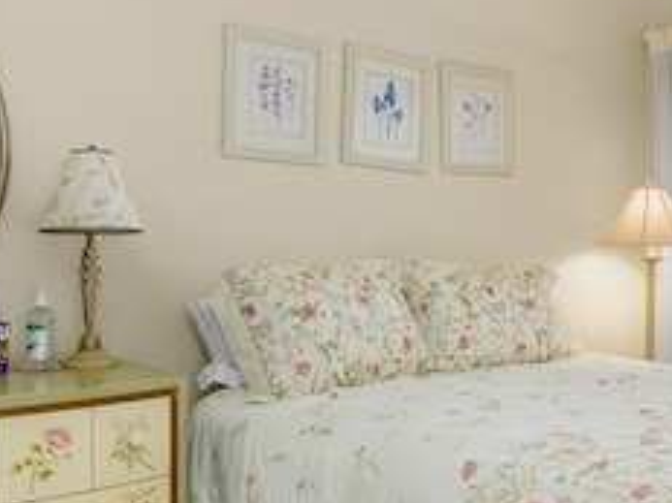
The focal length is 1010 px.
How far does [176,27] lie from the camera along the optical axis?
3397 millimetres

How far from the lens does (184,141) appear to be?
135 inches

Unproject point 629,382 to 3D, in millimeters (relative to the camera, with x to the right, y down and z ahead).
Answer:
(906, 409, 3035)

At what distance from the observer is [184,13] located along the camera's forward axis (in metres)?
3.41

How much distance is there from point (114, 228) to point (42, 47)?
1.99ft

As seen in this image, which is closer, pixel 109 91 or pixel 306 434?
pixel 306 434

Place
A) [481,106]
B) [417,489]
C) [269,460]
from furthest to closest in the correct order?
[481,106] → [269,460] → [417,489]

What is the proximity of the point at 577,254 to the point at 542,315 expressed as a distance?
833mm

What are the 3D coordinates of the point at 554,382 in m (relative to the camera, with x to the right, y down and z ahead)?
(0.68, 0.41, 3.09)

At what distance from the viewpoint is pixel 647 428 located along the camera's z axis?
7.55 feet

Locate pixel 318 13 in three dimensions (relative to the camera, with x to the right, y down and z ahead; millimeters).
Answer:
(-45, -845, 3691)

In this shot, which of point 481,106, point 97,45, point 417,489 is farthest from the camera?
point 481,106

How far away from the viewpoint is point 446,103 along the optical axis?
400 cm

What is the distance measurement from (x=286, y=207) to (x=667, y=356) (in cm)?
200

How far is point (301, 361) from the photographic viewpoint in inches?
120

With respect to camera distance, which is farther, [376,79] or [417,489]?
[376,79]

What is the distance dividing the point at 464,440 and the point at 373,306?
102 cm

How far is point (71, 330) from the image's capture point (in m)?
3.22

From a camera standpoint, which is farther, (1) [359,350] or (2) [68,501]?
(1) [359,350]

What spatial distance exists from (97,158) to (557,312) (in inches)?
80.6

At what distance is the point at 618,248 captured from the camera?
4530 millimetres

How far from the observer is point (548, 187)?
4.34 meters

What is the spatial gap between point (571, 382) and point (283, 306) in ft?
2.97
